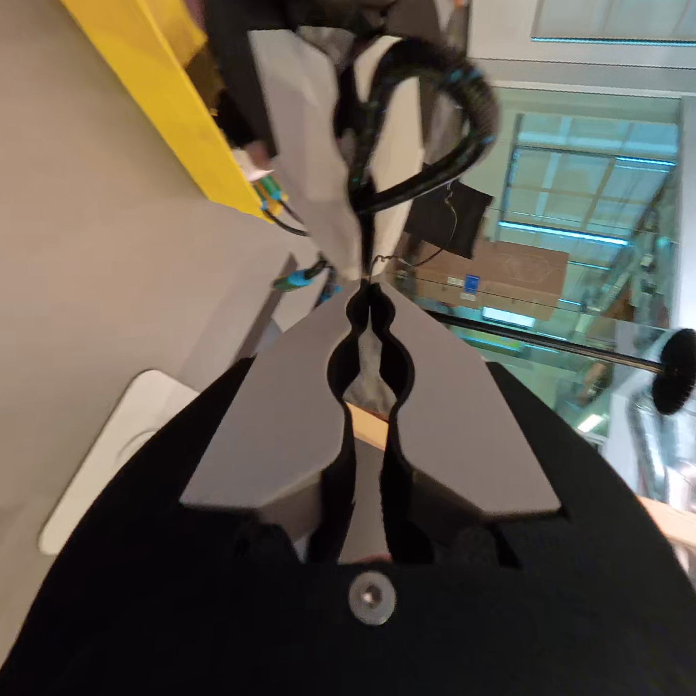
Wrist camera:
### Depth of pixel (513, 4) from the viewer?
Roughly 3.96 metres.

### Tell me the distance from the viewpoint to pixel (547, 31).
Roughly 4.07 metres.

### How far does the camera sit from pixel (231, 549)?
Roughly 0.06 metres.

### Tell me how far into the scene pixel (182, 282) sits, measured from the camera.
Roughly 0.56 metres.

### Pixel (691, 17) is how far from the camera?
Roughly 3.51 metres.

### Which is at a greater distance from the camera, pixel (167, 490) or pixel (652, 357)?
Pixel (652, 357).

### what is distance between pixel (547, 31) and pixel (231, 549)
Roughly 5.81 metres.

